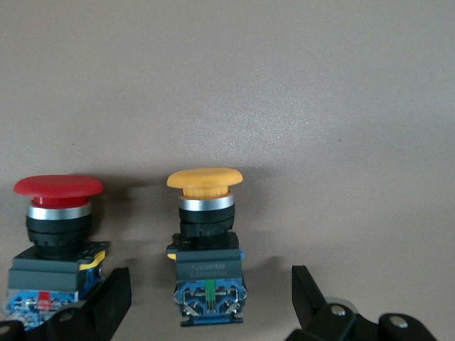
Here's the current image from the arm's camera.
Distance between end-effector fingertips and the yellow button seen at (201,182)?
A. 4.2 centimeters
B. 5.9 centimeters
B. 5.9 centimeters
